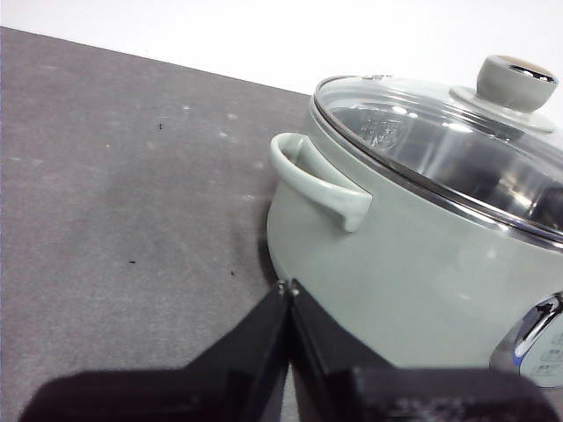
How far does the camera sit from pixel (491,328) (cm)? Approx. 21.5 centimeters
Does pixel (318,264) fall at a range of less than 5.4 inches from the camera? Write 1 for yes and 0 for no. 0
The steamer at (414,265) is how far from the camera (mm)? Approx. 214 millimeters
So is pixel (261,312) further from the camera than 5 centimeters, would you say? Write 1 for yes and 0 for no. 1
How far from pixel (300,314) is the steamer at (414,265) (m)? Approx. 0.127 meters
